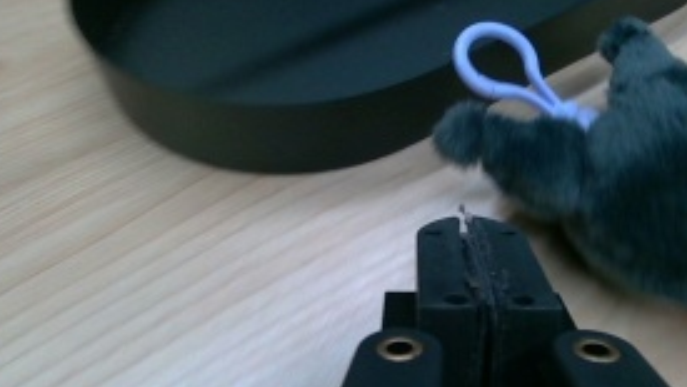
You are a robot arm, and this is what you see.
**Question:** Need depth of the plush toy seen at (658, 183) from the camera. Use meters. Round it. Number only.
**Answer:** 0.12

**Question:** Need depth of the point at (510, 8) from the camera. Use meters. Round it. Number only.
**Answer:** 0.23

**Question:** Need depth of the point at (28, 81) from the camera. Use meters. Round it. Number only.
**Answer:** 0.22

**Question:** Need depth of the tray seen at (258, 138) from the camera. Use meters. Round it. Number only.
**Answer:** 0.17

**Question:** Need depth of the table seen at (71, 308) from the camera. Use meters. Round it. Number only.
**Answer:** 0.16

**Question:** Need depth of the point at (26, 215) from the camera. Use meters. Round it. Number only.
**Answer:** 0.18

